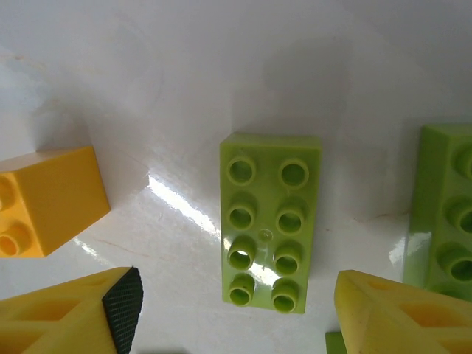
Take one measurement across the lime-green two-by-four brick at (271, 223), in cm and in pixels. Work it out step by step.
True size: about 3.1 cm
Opposite edges: (221, 221), (314, 225)
Size in the image = sqrt((314 - 221)^2 + (225 - 221)^2) = 93 px
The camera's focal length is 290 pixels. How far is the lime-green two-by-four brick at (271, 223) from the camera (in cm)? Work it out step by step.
Depth = focal length * true size / size in the image = 290 * 3.1 / 93 = 9.7 cm
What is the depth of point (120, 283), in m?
0.08
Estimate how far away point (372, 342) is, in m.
0.07
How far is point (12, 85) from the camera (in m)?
0.12
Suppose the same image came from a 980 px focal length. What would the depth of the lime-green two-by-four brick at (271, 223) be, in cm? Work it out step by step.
Depth = focal length * true size / size in the image = 980 * 3.1 / 93 = 32.7 cm
